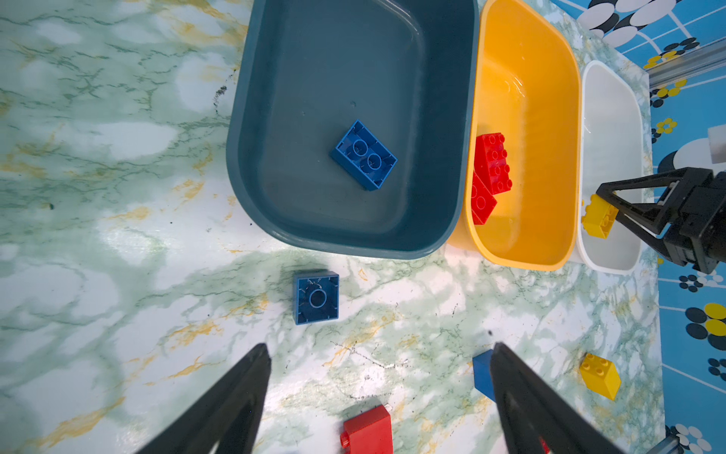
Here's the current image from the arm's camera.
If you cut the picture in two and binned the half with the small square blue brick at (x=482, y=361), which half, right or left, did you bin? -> right
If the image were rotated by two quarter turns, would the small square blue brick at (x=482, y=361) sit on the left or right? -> left
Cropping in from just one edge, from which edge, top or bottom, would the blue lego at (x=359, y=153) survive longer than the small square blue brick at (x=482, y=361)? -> bottom
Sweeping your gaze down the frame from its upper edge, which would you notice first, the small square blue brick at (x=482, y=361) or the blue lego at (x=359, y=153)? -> the blue lego
